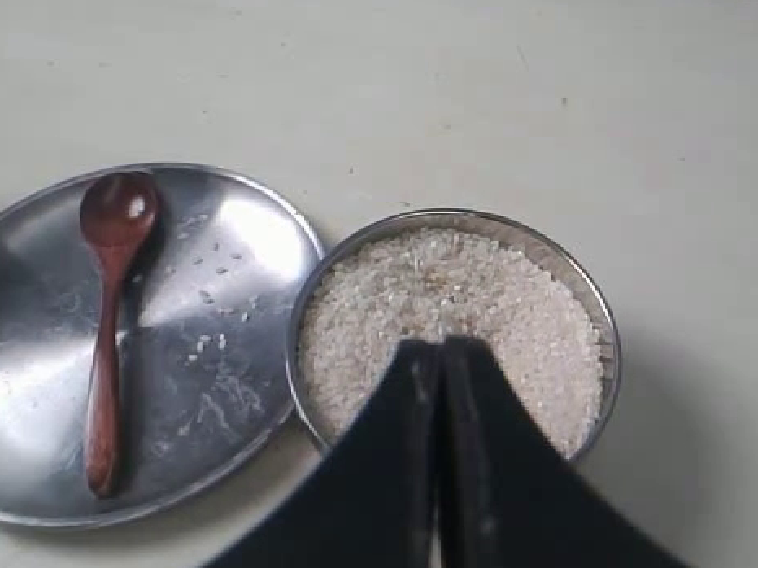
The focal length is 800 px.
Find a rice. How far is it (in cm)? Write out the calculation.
Pixel: (430, 284)
Opposite edges: (304, 323), (599, 350)
Size in pixels = sqrt((599 - 304)^2 + (350 - 323)^2) = 296 px
Actual size ≈ 12.6 cm
Depth = focal length * actual size / size in pixels = 800 * 12.6 / 296 = 34.1 cm
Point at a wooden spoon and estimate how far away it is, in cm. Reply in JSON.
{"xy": [119, 202], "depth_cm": 43.8}
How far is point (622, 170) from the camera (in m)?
0.499
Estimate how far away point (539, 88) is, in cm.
54.9
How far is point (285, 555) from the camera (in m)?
0.065
